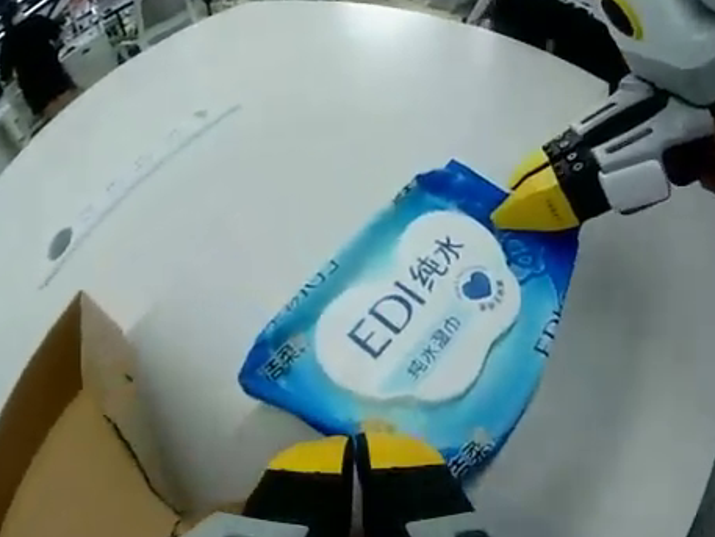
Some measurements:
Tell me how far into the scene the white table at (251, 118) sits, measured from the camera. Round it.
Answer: roughly 0.31 m
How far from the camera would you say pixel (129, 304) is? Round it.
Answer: roughly 0.20 m
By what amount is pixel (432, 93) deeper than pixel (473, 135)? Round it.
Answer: roughly 0.04 m
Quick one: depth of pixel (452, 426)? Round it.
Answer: roughly 0.12 m
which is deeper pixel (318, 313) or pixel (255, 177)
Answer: pixel (255, 177)
